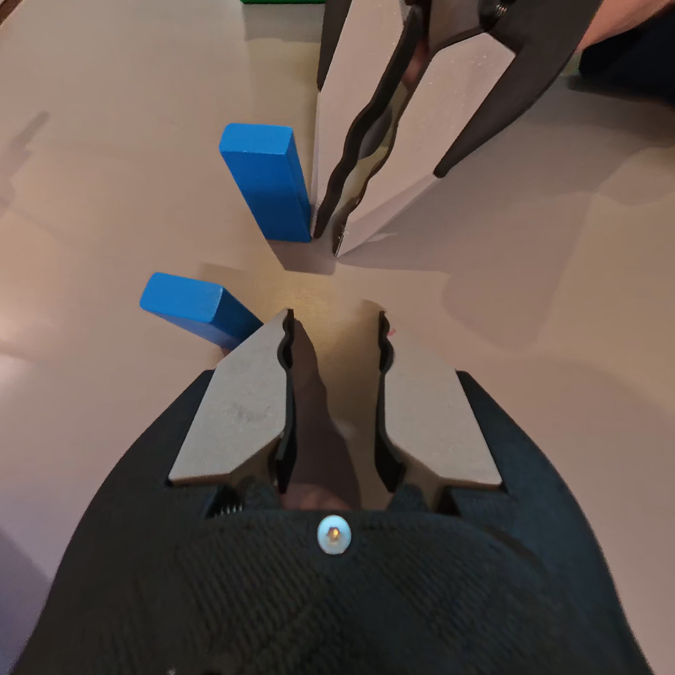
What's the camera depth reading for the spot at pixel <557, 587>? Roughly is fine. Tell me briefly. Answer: Depth: 5 cm.
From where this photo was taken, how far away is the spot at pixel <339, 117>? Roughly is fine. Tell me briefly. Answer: Maybe 13 cm.
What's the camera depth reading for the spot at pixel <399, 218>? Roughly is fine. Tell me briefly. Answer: Maybe 17 cm.
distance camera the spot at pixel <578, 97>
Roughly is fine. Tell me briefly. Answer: 18 cm, roughly.
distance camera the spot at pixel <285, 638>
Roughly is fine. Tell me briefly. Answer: 4 cm from the camera.
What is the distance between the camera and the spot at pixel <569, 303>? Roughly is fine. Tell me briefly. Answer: 15 cm.
